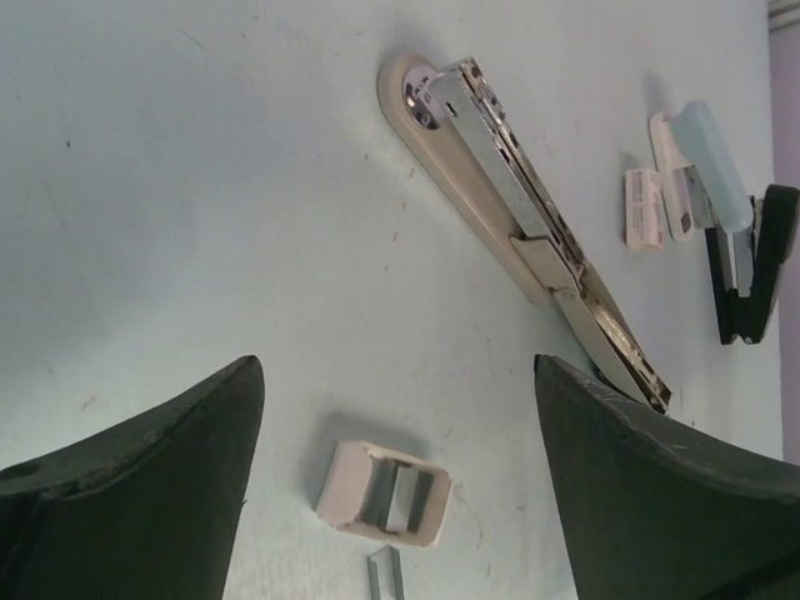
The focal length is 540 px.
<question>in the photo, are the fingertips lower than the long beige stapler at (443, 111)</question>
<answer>yes</answer>
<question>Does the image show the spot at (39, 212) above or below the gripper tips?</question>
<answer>above</answer>
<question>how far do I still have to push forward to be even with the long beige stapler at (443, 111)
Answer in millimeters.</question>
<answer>131 mm</answer>
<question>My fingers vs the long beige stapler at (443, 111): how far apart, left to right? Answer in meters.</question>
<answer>right: 0.019 m</answer>
